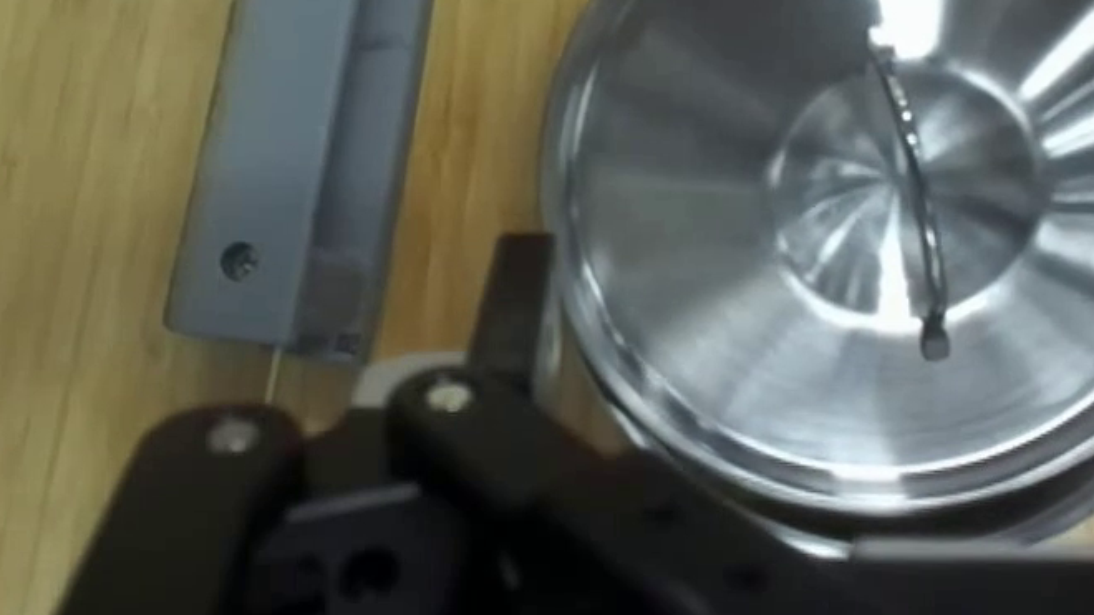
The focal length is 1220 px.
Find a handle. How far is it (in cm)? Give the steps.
Position in the image: (879, 48)
Edges: (886, 43), (942, 358)
Span in pixels = √((942 − 886)² + (358 − 43)²) = 320 px
Actual span ≈ 5.3 cm
Distance from the camera = focal length × actual span ÷ span in pixels = 1220 × 5.3 ÷ 320 = 20.2 cm
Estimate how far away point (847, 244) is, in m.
0.20
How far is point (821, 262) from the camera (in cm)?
20.0
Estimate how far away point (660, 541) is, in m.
0.09
